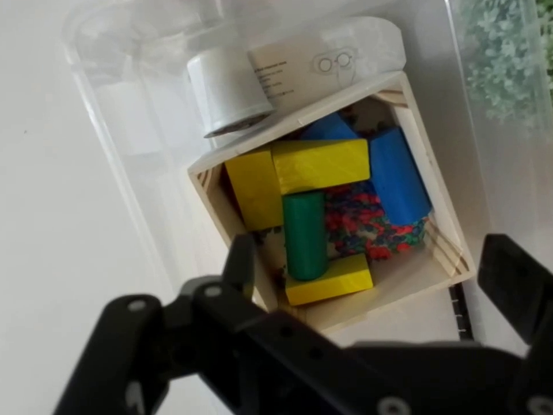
Give me the range from the camera to the yellow block at (337,283).
A: 29.0 centimeters
B: 16.1 centimeters
A
Estimate how far from the lens pixel (284,358) is.
A: 5.3 centimeters
B: 8.4 centimeters
C: 3.3 centimeters
B
How far is pixel (474,105) from where the picture was taken?
A: 104.9 centimeters
B: 55.7 centimeters
C: 29.6 centimeters
D: 197.4 centimeters
C
From where the camera sits, does pixel (283,155) lie nearer than pixel (489,369)?
A: No
B: Yes
A
Pixel (1,384) vs pixel (255,207), which is nearer the lens?
A: pixel (255,207)
B: pixel (1,384)
A
In this picture, how far from the camera is pixel (160,280)?
A: 50.0 centimeters
B: 33.2 centimeters
B
